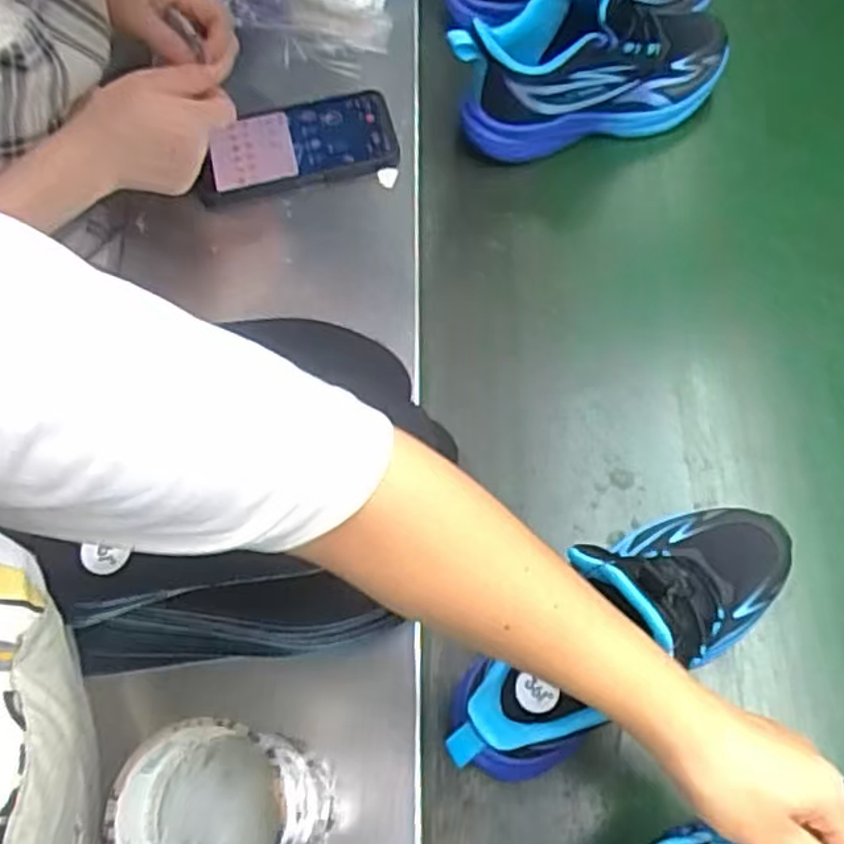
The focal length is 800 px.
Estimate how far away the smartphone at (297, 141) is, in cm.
66.1
